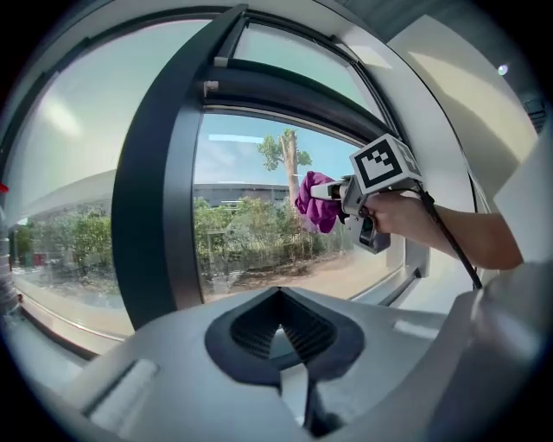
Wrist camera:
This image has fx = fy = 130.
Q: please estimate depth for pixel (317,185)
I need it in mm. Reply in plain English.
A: The distance from the camera to pixel (317,185) is 274 millimeters.
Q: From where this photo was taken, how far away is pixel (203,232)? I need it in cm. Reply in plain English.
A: Along the camera's viewing axis, pixel (203,232) is 26.8 centimeters out.
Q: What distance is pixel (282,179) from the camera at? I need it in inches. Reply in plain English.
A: The distance between the lens and pixel (282,179) is 14.3 inches.
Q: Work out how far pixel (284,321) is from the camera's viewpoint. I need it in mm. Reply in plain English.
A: From where the picture was taken, pixel (284,321) is about 94 millimeters away.
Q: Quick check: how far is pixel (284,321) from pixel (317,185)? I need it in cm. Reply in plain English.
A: distance from pixel (284,321) to pixel (317,185) is roughly 25.7 centimeters
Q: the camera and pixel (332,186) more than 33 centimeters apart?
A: no
